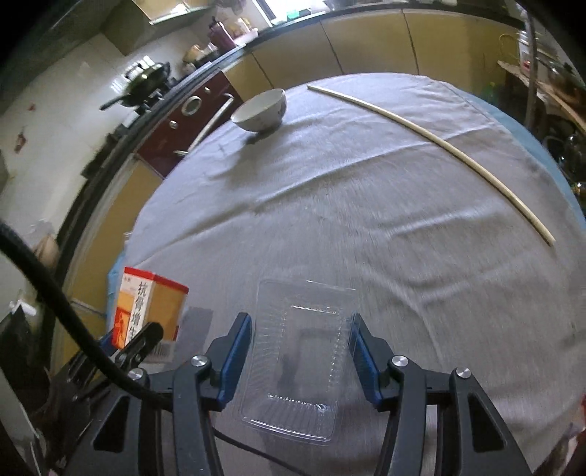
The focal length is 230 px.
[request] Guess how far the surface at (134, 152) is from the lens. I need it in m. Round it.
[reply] 0.45
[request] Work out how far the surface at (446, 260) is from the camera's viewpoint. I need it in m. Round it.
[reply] 0.16
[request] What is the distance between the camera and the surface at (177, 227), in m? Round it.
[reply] 0.36
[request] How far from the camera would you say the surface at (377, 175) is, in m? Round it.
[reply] 0.23
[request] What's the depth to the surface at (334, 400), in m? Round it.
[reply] 0.13
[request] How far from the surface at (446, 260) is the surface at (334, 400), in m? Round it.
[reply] 0.14
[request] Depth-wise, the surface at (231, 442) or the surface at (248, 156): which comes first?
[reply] surface at (231, 442)
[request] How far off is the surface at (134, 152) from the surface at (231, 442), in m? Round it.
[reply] 0.67
